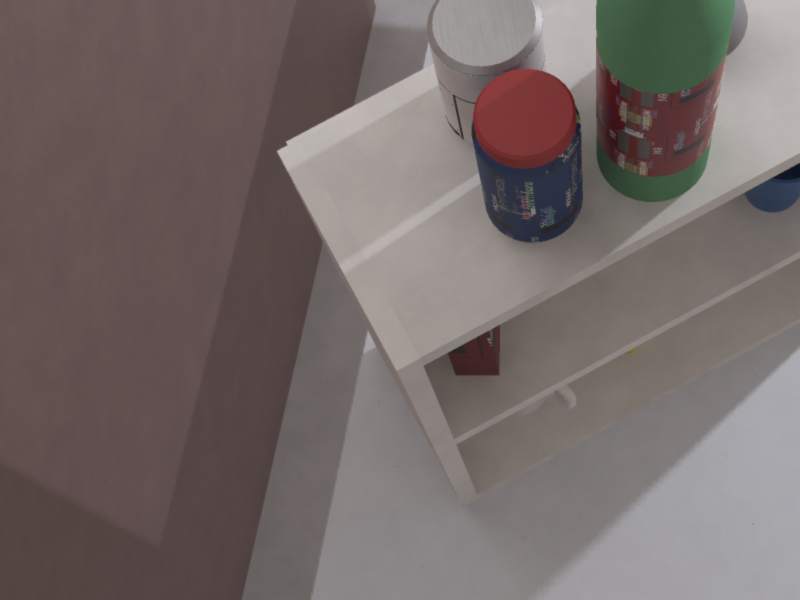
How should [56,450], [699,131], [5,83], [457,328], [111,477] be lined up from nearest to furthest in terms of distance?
[699,131] < [457,328] < [5,83] < [56,450] < [111,477]

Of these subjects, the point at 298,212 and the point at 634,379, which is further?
the point at 298,212

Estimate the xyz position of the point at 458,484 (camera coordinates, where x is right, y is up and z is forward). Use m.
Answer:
(0.054, -0.172, 1.211)

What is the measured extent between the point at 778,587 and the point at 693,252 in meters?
0.354

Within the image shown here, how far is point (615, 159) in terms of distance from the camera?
0.850 metres

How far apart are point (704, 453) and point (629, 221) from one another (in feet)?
1.548

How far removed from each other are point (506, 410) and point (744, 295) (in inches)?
14.31

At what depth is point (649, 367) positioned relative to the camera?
1303 mm

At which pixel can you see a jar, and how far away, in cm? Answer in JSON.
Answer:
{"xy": [529, 154], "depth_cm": 76.9}

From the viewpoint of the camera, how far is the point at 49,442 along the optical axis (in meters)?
1.246

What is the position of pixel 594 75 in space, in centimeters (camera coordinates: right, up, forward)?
(13.8, 16.0, 92.5)

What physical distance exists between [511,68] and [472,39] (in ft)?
0.103

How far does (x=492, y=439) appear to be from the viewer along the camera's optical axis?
1.300 metres

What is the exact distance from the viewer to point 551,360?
1.089 metres

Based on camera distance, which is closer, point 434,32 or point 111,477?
point 434,32

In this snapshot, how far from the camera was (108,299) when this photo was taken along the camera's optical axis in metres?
1.335

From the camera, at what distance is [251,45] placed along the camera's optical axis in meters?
1.661

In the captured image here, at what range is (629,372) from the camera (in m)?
1.304
